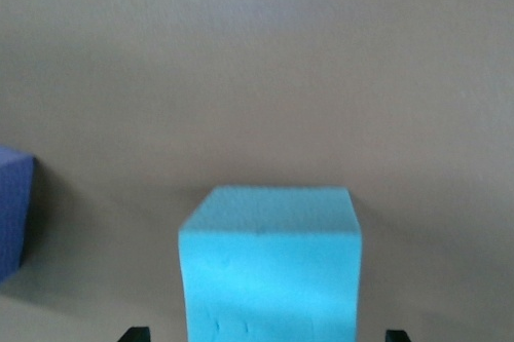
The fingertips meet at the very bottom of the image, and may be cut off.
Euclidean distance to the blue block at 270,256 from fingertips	57 mm
